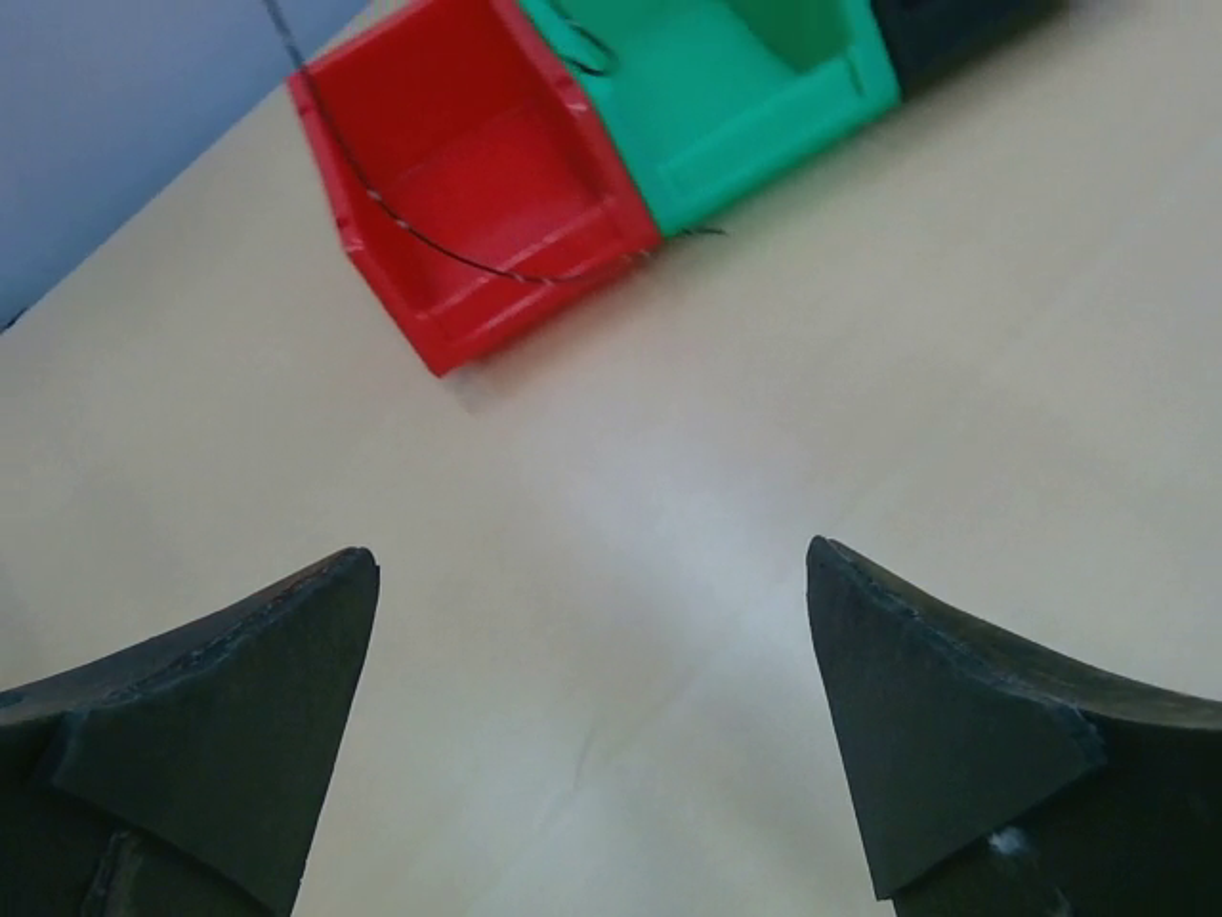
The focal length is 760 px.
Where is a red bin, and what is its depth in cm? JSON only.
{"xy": [455, 109], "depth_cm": 42.6}
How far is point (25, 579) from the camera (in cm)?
41.3
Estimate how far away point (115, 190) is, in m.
0.557
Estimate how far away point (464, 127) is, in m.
0.435
